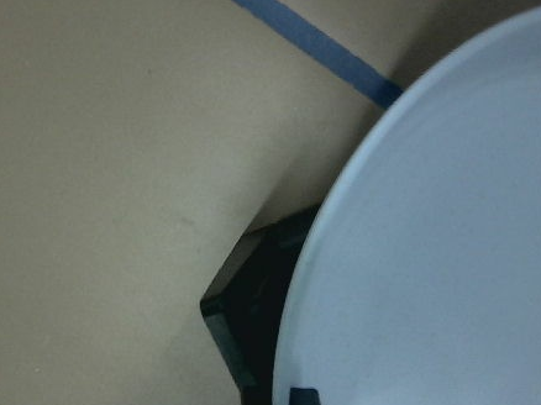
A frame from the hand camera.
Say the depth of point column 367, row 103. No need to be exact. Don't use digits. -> Twenty-two centimetres.
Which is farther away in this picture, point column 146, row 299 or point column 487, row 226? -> Point column 146, row 299.
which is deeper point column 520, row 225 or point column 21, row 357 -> Point column 21, row 357.
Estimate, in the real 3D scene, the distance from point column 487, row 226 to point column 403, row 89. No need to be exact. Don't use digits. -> Six centimetres.
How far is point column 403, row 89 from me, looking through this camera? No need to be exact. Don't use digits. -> Twenty-two centimetres.
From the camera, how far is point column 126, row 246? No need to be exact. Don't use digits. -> Twenty-five centimetres.
